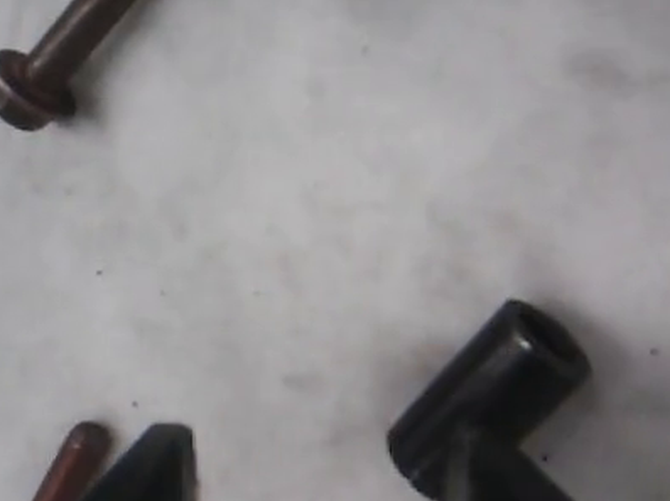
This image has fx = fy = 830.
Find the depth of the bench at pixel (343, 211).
About 0.164 meters
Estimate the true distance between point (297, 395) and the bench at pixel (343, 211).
About 0.040 meters
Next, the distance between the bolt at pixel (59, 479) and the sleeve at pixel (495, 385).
About 0.113 meters
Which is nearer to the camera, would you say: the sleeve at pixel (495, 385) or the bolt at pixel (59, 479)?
The sleeve
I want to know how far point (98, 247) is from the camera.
About 0.195 meters
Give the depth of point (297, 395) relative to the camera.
About 0.172 meters
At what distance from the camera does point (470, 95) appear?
About 0.150 meters
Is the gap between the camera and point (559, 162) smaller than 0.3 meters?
Yes
